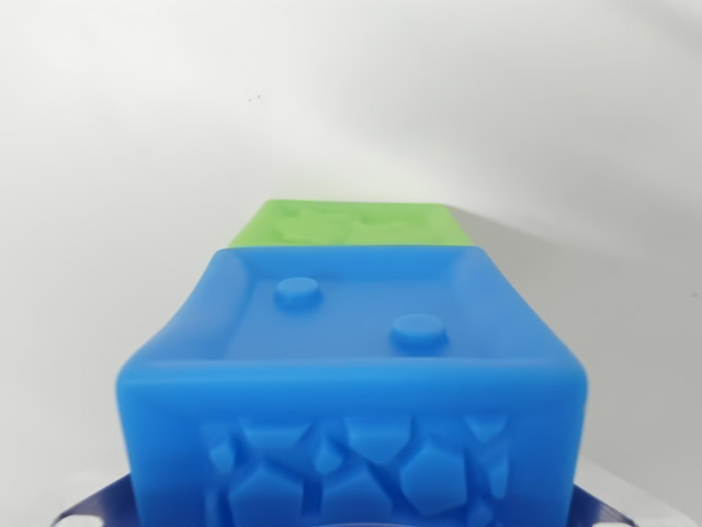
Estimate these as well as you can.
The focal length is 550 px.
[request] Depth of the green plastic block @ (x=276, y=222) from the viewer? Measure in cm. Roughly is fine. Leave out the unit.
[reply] 14
